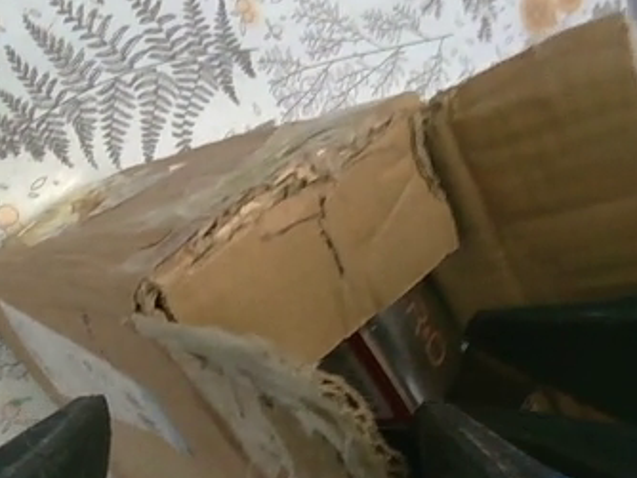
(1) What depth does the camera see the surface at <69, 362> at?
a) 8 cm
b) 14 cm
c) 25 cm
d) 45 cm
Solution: c
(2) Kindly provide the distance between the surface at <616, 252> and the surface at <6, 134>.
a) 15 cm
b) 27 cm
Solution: b
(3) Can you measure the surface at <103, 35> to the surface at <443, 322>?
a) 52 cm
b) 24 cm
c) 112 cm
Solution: b
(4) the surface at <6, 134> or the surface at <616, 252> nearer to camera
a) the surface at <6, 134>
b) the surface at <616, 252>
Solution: b
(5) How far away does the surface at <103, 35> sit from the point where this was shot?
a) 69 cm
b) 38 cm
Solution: b
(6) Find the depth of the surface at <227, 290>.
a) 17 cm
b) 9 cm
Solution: a
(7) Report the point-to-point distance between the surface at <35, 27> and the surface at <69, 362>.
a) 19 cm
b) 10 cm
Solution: a
